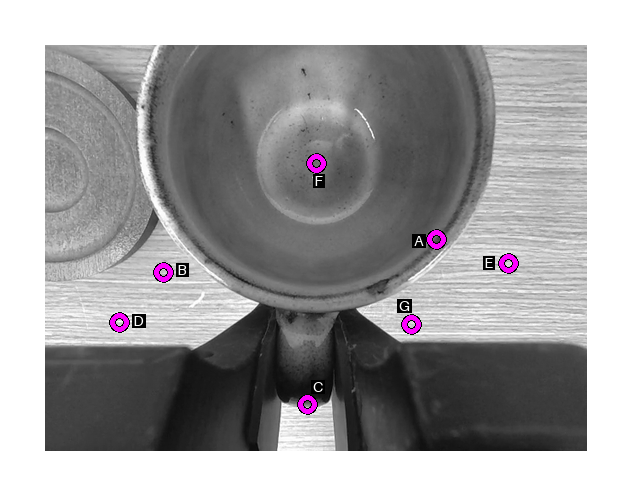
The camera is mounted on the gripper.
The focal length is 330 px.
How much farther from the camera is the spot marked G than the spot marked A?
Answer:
116 mm
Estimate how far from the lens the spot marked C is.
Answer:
99 mm
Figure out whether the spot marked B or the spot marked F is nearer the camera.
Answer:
the spot marked F
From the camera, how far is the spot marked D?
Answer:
186 mm
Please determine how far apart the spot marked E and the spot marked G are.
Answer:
64 mm
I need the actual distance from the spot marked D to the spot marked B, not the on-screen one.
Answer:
40 mm
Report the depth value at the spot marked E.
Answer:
186 mm
